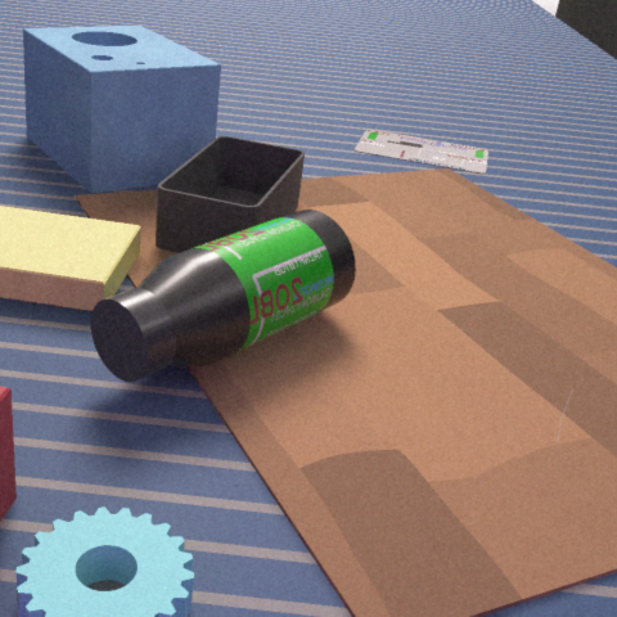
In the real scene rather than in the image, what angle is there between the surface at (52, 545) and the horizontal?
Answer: ~0°
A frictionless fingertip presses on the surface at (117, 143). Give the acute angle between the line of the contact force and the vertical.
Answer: ~90°
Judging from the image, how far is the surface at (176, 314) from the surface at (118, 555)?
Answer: ~3.6 in
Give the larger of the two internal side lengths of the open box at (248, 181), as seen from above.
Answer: ~3.5 in
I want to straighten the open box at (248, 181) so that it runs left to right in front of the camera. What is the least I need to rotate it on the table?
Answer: ~76°
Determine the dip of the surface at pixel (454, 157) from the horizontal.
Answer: ~0°
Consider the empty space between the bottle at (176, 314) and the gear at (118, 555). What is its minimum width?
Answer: ~2.4 in
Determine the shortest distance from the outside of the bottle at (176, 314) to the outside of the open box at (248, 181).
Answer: ~0.7 in
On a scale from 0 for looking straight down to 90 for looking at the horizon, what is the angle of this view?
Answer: ~62°
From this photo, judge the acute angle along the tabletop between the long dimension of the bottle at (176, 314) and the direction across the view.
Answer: ~51°
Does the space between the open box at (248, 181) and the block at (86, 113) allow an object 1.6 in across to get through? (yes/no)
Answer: No
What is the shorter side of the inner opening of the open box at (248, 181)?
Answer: ~1.8 in
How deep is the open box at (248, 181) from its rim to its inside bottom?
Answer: ~1.1 in
